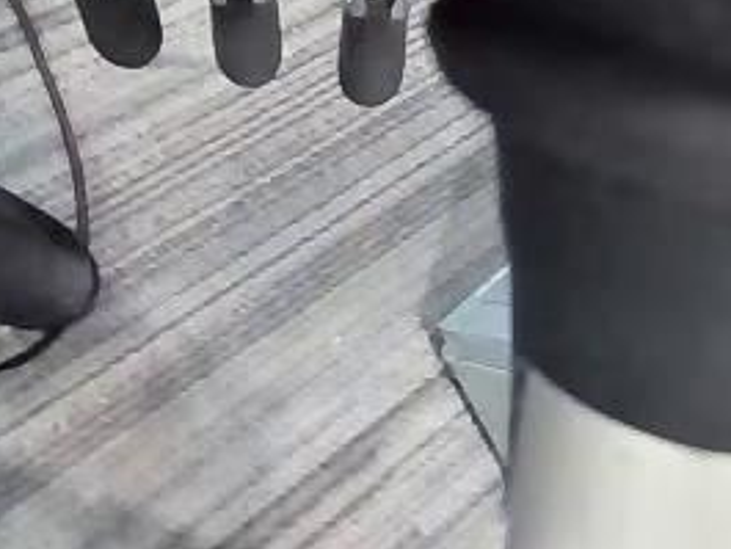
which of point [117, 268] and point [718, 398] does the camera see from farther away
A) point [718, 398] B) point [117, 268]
B
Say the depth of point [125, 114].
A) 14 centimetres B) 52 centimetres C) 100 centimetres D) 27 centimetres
B
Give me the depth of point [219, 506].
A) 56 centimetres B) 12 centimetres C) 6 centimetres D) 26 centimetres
A
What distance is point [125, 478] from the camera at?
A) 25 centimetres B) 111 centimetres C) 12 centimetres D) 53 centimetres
D
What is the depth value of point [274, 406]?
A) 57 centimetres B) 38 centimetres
A
